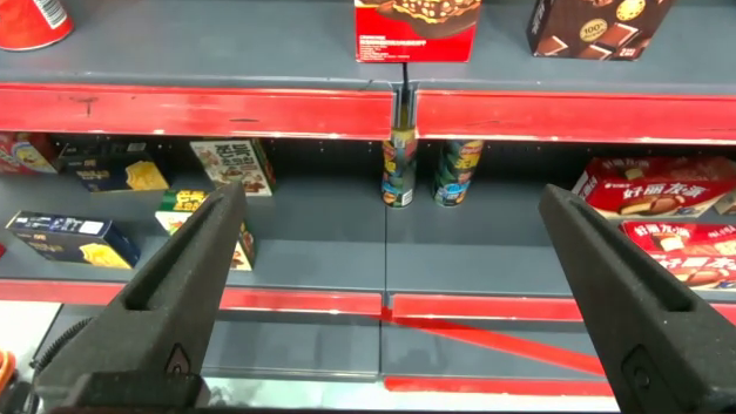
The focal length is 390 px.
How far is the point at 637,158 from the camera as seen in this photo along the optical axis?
0.64m

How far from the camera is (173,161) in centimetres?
75.0

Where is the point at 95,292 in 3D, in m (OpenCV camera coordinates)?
(-0.467, 0.148, 0.650)

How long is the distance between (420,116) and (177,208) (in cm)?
39.3

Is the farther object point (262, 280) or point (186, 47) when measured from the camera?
point (262, 280)

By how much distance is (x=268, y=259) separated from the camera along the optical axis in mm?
651

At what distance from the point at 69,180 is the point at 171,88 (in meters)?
0.61

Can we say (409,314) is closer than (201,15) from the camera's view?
No

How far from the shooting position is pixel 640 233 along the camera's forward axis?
571 millimetres

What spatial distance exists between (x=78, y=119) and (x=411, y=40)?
0.964 feet

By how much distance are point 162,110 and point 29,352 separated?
1008mm

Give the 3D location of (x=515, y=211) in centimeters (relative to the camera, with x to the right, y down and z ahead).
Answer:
(27.7, 1.0, 70.0)

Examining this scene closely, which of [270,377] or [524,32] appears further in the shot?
[270,377]

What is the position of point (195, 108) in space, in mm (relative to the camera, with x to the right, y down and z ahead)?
(-145, -83, 320)

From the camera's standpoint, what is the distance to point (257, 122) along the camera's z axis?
0.33 metres

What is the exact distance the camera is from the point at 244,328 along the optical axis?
3.093ft

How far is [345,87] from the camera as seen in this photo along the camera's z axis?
0.31 meters

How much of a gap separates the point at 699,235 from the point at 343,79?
1.965 ft

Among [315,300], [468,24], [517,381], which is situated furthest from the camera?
[517,381]

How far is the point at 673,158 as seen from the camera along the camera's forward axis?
0.63 metres

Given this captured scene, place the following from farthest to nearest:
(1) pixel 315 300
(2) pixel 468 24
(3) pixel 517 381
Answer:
(3) pixel 517 381 → (1) pixel 315 300 → (2) pixel 468 24

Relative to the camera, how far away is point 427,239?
0.67 meters

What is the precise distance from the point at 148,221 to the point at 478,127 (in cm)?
61.9
